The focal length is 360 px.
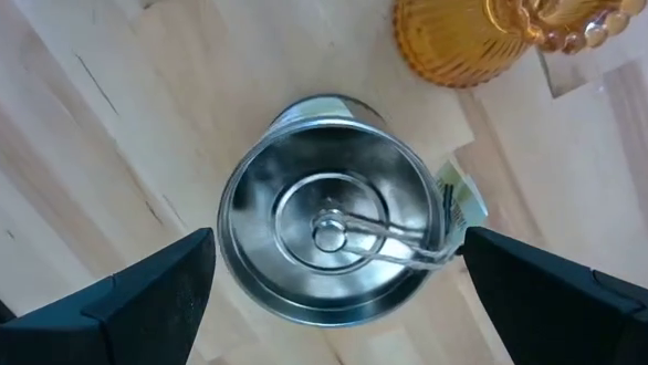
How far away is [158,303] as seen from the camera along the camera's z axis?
0.233ft

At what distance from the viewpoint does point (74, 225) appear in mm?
217

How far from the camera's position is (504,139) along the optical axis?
198 mm

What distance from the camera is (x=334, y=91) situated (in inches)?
7.55

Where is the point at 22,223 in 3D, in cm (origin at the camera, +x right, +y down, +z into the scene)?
(-18.8, 2.6, 21.7)

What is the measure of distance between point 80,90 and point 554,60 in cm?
25.2

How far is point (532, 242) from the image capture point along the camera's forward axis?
0.218m

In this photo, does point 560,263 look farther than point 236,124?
No

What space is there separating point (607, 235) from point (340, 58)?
0.190 meters

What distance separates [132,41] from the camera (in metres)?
0.184

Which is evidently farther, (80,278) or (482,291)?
(80,278)

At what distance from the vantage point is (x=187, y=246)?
0.088 meters

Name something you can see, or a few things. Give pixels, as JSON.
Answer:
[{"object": "amber holder", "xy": [494, 29]}]

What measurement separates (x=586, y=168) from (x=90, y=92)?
27.9 cm

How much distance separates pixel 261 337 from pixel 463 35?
0.707 ft

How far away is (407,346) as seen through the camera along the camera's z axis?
0.797ft

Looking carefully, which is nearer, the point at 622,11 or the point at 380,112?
the point at 622,11

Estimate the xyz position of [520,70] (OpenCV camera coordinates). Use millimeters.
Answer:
(101, -58, 187)
